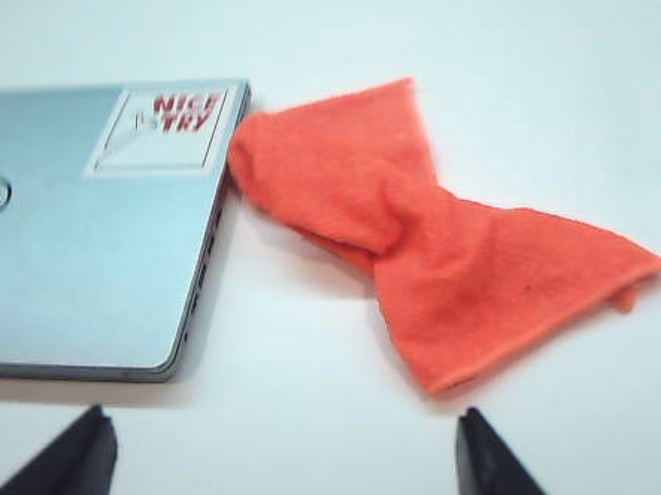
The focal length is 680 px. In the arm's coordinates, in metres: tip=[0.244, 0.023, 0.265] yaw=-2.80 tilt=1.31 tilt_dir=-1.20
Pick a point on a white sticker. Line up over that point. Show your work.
White sticker: at (161, 130)
Spot straight below the gripper: below the image
Gap right in the image ≈ -0.159 m
Gap up in the image ≈ 0.306 m
Image right, in the arm's axes = (cos(yaw), sin(yaw)) = (cos(-2.80), sin(-2.80)) = (-0.942, -0.335)
Image up, in the arm's axes = (-sin(yaw), cos(yaw)) = (0.335, -0.942)
Move = gap right · image right + gap up · image up = -0.159 · (-0.942, -0.335) + 0.306 · (0.335, -0.942) = (0.252, -0.235) m
Goal = tip + move = (0.244, 0.023) + (0.252, -0.235) = (0.496, -0.212) m
Distance to move = √(0.252² + (-0.235)²) = 0.345 m
Lined up already (within 0.02 m)? 0.345 ≥ 0.02, so no
